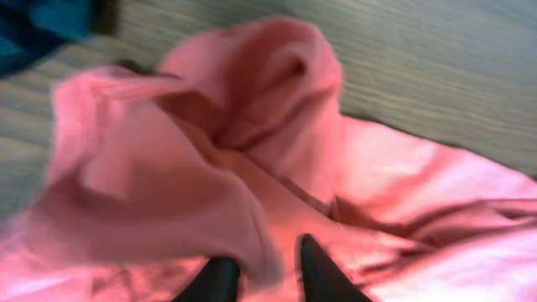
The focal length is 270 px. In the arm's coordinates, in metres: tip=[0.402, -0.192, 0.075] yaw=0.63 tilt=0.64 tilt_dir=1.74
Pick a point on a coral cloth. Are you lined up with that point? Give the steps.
Coral cloth: pixel (284, 177)
Spot straight below the gripper: (227, 216)
Error right in the picture ≈ 0.025 m
Error up in the picture ≈ 0.025 m
Picture right, in the arm's axes = (cos(yaw), sin(yaw)) = (cos(0.63), sin(0.63)) = (0.808, 0.589)
Picture up, in the arm's axes = (-sin(yaw), cos(yaw)) = (-0.589, 0.808)
Move = error right · picture right + error up · picture up = 0.025 · (0.808, 0.589) + 0.025 · (-0.589, 0.808) = (0.005, 0.035) m
Target = tip + move = (0.402, -0.192) + (0.005, 0.035) = (0.407, -0.157) m
Length of the move = √(0.005² + 0.035²) = 0.035 m
Lined up (within 0.02 m)? 0.035 ≥ 0.02, so no
